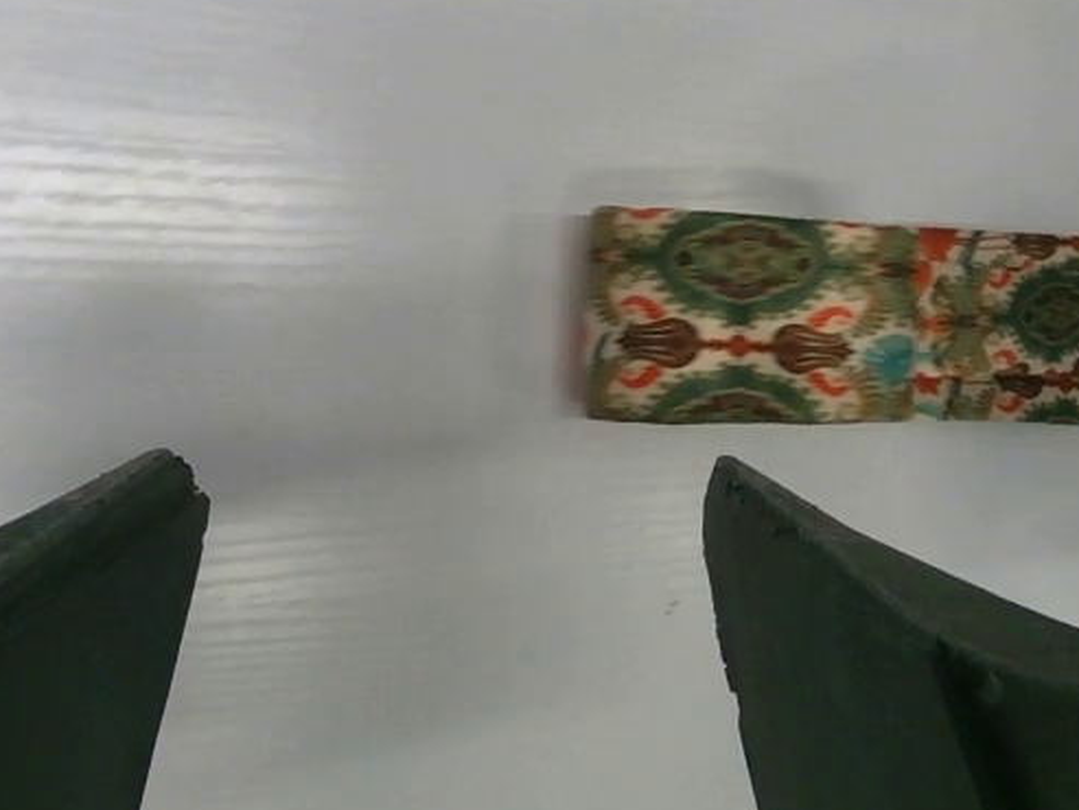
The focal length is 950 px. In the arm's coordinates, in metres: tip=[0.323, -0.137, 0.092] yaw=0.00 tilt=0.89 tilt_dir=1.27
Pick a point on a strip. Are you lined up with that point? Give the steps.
Strip: at (762, 318)
Spot straight below the gripper: (344, 415)
Error right in the image ≈ 0.089 m
Error up in the image ≈ 0.024 m
Image right, in the arm's axes = (cos(yaw), sin(yaw)) = (cos(0.00), sin(0.00)) = (1.000, 0.000)
Image up, in the arm's axes = (-sin(yaw), cos(yaw)) = (0.000, 1.000)
Move = error right × image right + error up × image up = 0.089 × (1.000, 0.000) + 0.024 × (0.000, 1.000) = (0.089, 0.024) m
Target = tip + move = (0.323, -0.137) + (0.089, 0.024) = (0.412, -0.113) m
Length of the move = √(0.089² + 0.024²) = 0.092 m
Lined up (within 0.02 m)? 0.092 ≥ 0.02, so no
